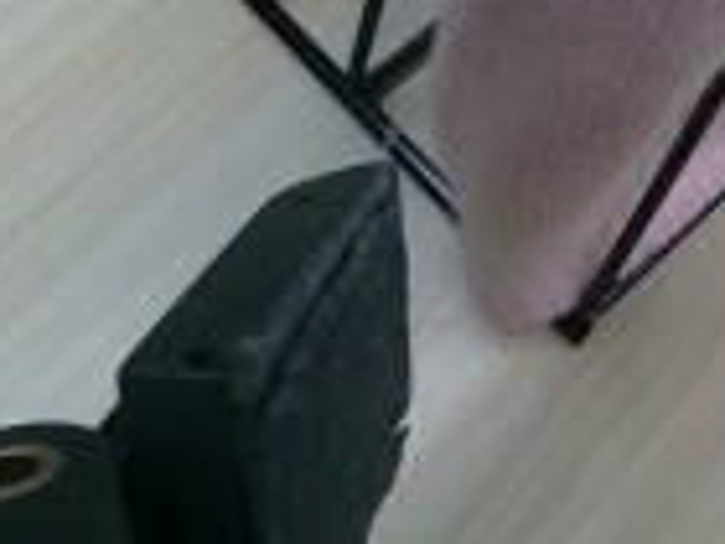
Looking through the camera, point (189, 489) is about 7.5 centimetres away.
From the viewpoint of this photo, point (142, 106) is 23.9 centimetres away.
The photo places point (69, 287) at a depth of 23.2 centimetres.
